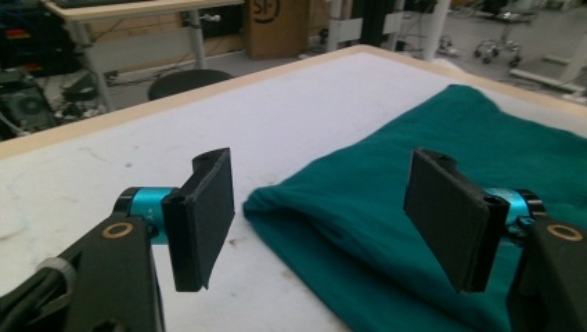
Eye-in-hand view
range to the shirt at (x=388, y=159):
31.9 cm
depth at the point at (x=486, y=65):
265.4 cm
3D distance between the shirt at (x=388, y=159) and the point at (x=572, y=201):
16.9 cm
camera range gap the point at (x=332, y=103) over the point at (x=572, y=201):
16.1 cm
